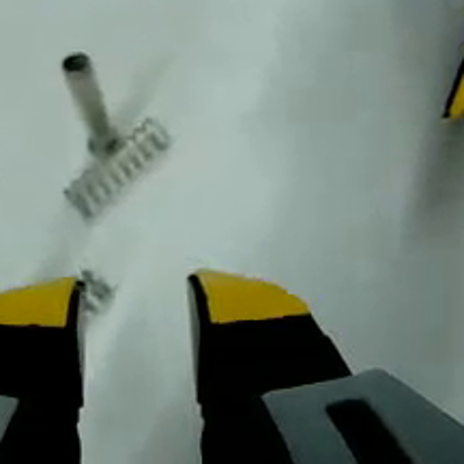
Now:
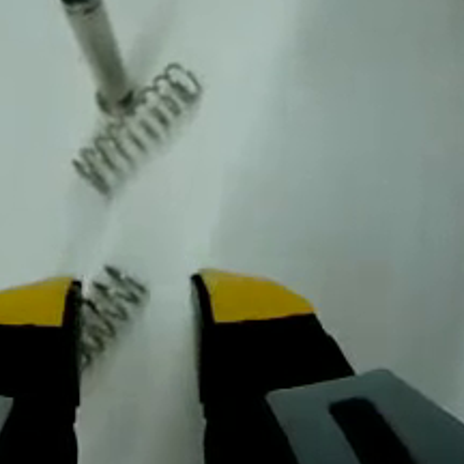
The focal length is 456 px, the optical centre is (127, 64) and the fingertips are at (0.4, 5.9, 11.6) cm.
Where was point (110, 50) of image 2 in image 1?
[98, 106]
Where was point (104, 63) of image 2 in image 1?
[93, 118]
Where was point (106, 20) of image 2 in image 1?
[95, 83]
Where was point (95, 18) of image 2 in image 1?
[88, 83]
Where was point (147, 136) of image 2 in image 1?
[124, 175]
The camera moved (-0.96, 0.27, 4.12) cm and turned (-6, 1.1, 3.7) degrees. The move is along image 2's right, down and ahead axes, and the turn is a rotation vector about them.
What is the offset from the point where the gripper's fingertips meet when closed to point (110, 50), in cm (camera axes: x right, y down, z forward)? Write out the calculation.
Same point in image 1: (98, 106)
Lens distortion: small
With the camera's turn undone = (98, 106) rotated by (6, -1.1, -3.7) degrees = (91, 60)
Disparity in x = 91 - 110 = -19 px
Pixels from centre = 91 - 127 = -36 px
Depth = (focal length * move right - pixels from centre * move ahead) / disparity = (456 * (-0.96) - (-36) * 4.12) / (-19) = (-437.76 - (-148.32)) / (-19) = -289.44 / (-19) = 15.2 cm
Right of the camera = (x - centre x) * depth / focal length = (110 - 127) * 15.2 / 456 = -0.6 cm
Down from the camera = (y - centre y) * depth / focal length = (50 - 64) * 15.2 / 456 = -0.5 cm
Offset = (right, down, depth) - fingertips = (-0.6, -0.5, 15.2) - (0.4, 5.9, 11.6) = (-1.0, -6.4, 3.6) cm
Is that point where the fingertips would close? no
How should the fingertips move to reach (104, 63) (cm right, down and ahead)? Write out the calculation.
Same point in image 1: (93, 118)
Lens distortion: small
With the camera's turn undone = (93, 118) rotated by (6, -1.1, -3.7) degrees = (86, 72)
Disparity in x = 86 - 104 = -18 px
Pixels from centre = 86 - 127 = -41 px
Depth = (focal length * move right - pixels from centre * move ahead) / disparity = (456 * (-0.96) - (-41) * 4.12) / (-18) = (-437.76 - (-168.92)) / (-18) = -268.84 / (-18) = 14.9 cm
Right of the camera = (x - centre x) * depth / focal length = (104 - 127) * 14.9 / 456 = -0.8 cm
Down from the camera = (y - centre y) * depth / focal length = (63 - 64) * 14.9 / 456 = 0.0 cm
Offset = (right, down, depth) - fingertips = (-0.8, 0.0, 14.9) - (0.4, 5.9, 11.6) = (-1.2, -5.9, 3.3) cm
Is that point where the fingertips would close? no
